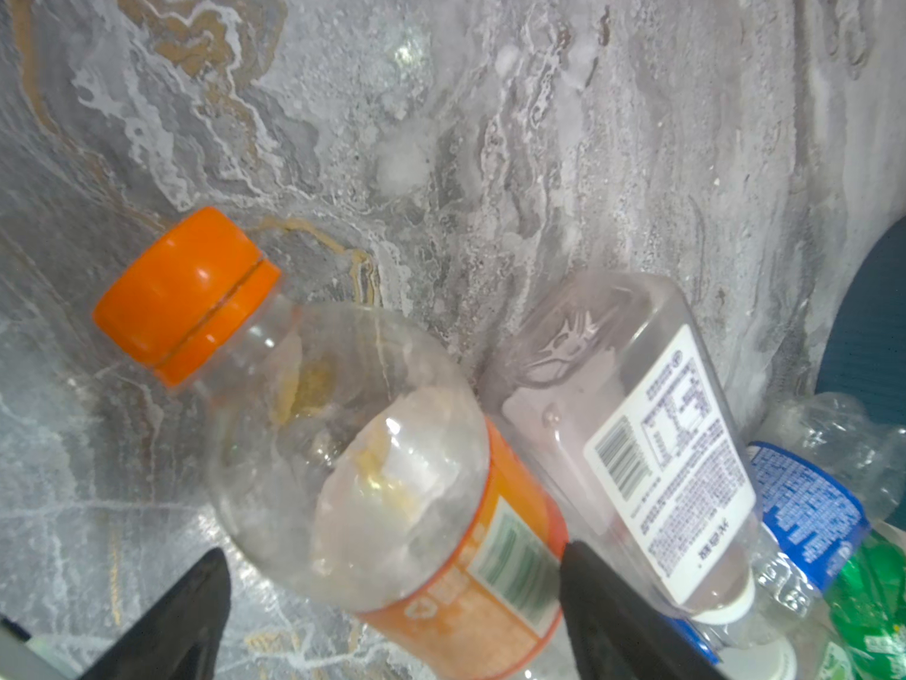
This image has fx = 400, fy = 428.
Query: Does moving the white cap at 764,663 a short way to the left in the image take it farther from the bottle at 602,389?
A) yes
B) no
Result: B
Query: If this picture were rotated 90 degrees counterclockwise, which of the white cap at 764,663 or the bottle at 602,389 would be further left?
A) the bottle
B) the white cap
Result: A
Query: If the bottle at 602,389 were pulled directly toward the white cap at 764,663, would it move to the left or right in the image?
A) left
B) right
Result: B
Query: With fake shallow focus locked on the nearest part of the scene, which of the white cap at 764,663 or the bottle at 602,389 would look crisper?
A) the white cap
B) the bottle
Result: B
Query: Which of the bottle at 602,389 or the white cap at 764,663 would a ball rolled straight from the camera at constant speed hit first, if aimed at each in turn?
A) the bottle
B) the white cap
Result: A
